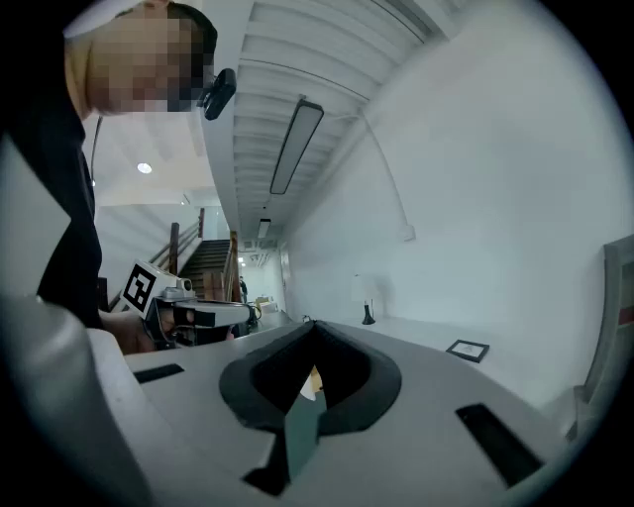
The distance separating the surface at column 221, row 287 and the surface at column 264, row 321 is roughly 3196 millimeters.
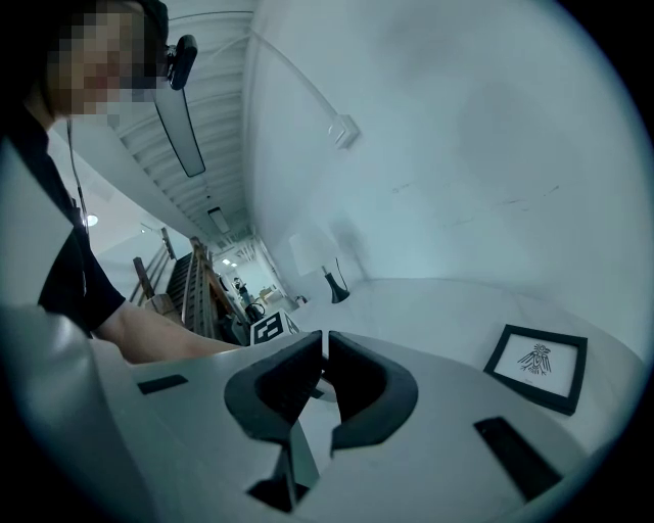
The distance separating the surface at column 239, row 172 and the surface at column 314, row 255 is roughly 2292 millimeters.
